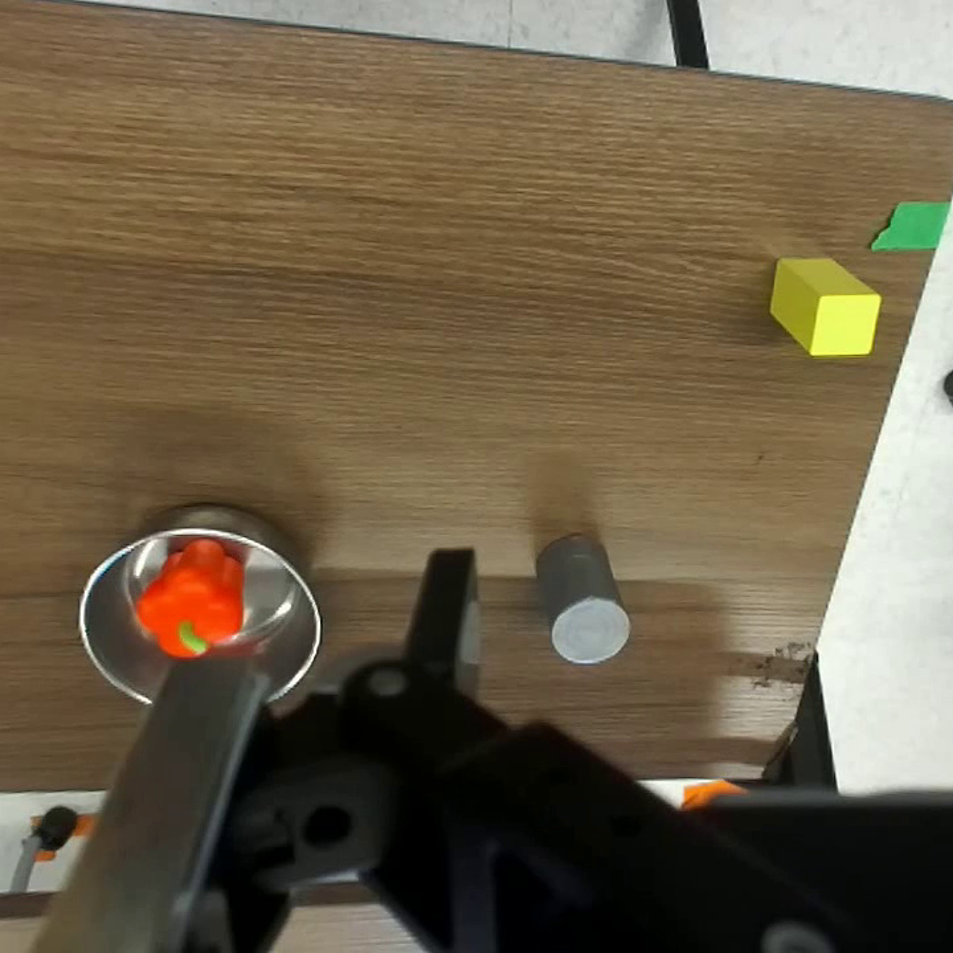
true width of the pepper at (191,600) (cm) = 5.4
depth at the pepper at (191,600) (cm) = 48.6
